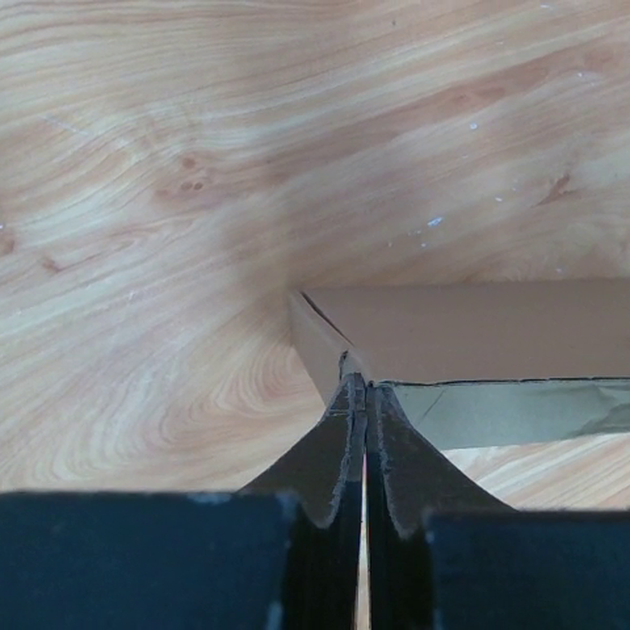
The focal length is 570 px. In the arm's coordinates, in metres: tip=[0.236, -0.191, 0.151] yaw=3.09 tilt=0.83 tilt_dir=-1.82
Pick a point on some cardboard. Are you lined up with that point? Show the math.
Cardboard: pixel (513, 361)
Going straight down, the gripper lands at: (334, 358)
Offset right in the picture ≈ 0.050 m
Offset up in the picture ≈ 0.003 m
Picture right, in the arm's axes = (cos(yaw), sin(yaw)) = (cos(3.09), sin(3.09)) = (-0.999, 0.052)
Picture up, in the arm's axes = (-sin(yaw), cos(yaw)) = (-0.052, -0.999)
Move = offset right × picture right + offset up × picture up = 0.050 × (-0.999, 0.052) + 0.003 × (-0.052, -0.999) = (-0.050, 0.000) m
Target = tip + move = (0.236, -0.191) + (-0.050, 0.000) = (0.186, -0.191) m
Distance to move = √((-0.050)² + 0.000²) = 0.050 m
Lined up (within 0.02 m)? 0.050 ≥ 0.02, so no
